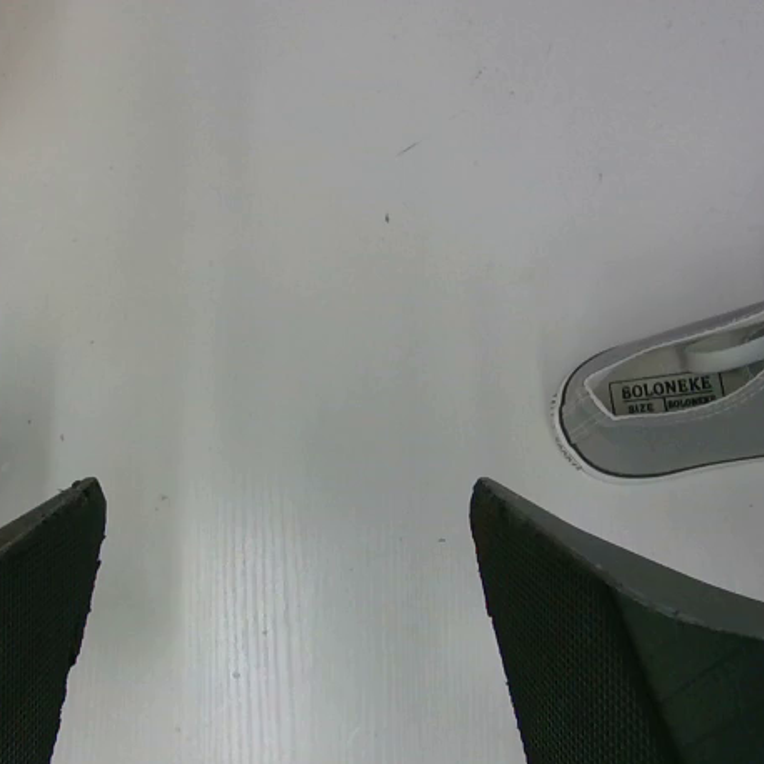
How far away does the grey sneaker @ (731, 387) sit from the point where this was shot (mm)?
~284 millimetres
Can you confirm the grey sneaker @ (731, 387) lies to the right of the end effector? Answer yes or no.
Yes
